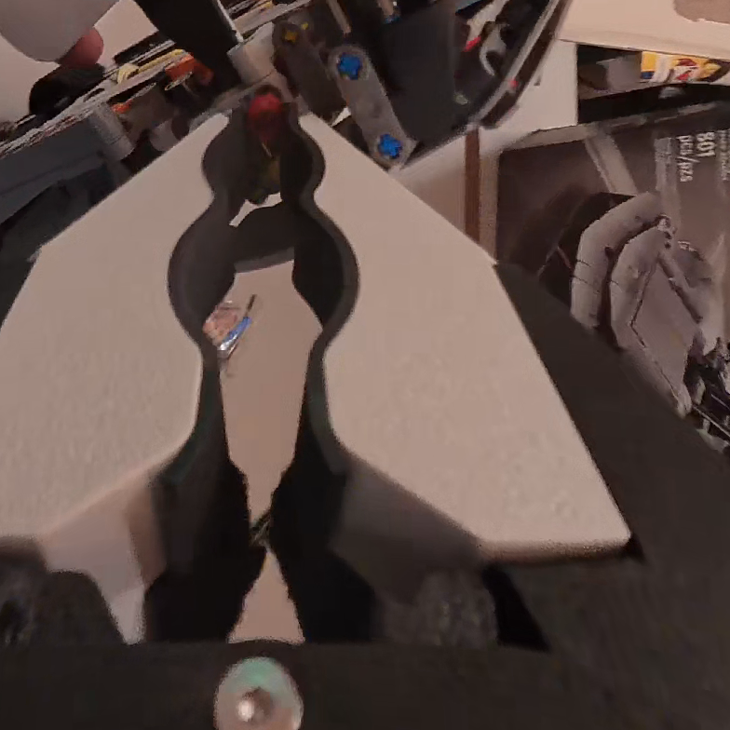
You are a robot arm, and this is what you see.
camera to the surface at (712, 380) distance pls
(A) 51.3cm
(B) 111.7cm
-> A
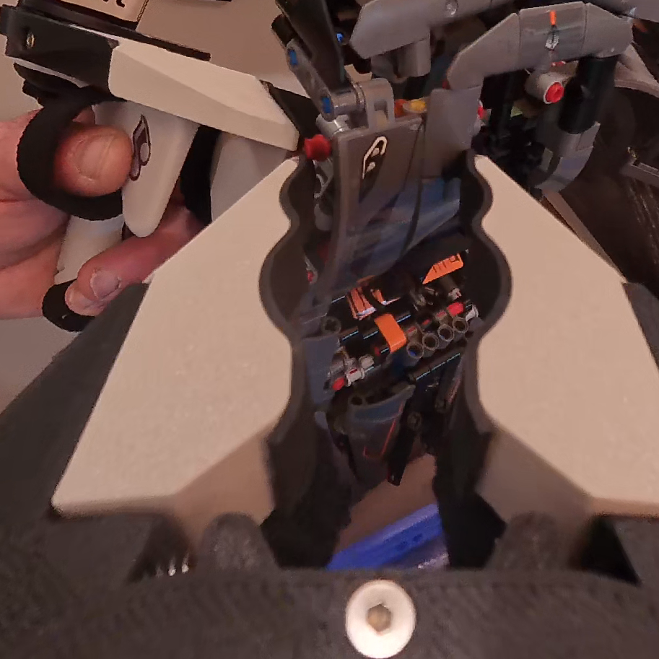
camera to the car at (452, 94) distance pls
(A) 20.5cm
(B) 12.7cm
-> B
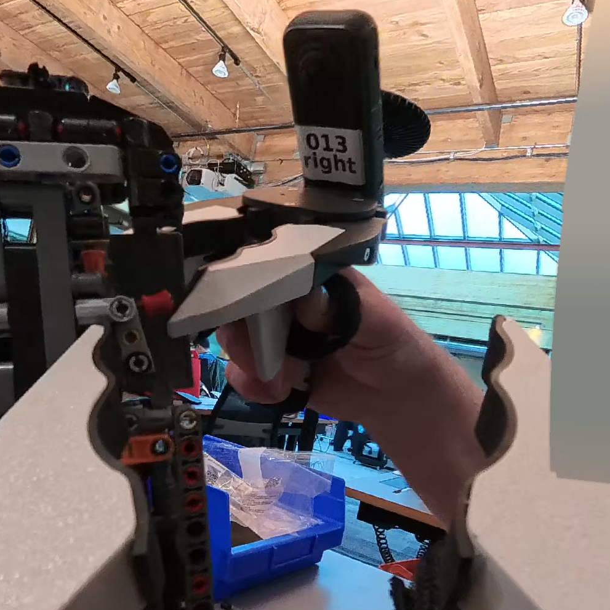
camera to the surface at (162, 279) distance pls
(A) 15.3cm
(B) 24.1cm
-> A
